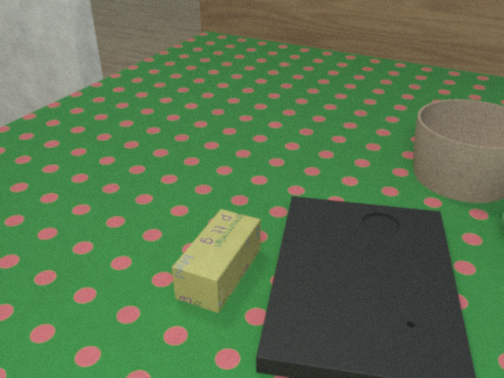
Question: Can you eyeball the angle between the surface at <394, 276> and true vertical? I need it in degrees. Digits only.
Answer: 90

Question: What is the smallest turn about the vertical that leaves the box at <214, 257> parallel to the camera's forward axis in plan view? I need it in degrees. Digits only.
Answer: 24

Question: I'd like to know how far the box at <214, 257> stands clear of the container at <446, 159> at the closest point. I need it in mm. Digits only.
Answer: 214

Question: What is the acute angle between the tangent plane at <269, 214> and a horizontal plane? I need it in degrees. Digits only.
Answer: 0

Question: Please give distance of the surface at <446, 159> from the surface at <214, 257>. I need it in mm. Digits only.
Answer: 277

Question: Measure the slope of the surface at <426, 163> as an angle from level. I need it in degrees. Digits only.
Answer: 83

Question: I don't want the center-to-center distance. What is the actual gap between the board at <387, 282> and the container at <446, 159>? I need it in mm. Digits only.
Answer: 53

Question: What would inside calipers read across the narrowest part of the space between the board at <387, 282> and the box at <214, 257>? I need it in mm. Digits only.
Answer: 21

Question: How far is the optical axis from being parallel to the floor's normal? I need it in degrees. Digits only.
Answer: 57

